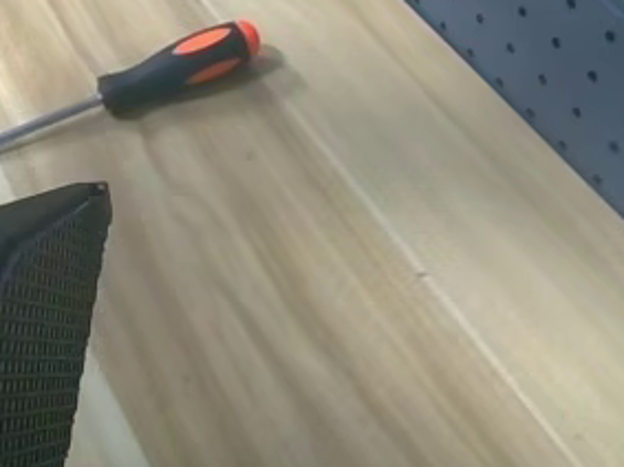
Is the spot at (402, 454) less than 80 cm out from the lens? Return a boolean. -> true
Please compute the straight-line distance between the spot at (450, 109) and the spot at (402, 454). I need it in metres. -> My estimate is 0.181 m.
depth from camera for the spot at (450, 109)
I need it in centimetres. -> I'd say 43.9 cm.
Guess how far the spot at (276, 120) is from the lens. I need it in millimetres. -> Somewhere near 430 mm.
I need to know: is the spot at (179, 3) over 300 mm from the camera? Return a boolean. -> true
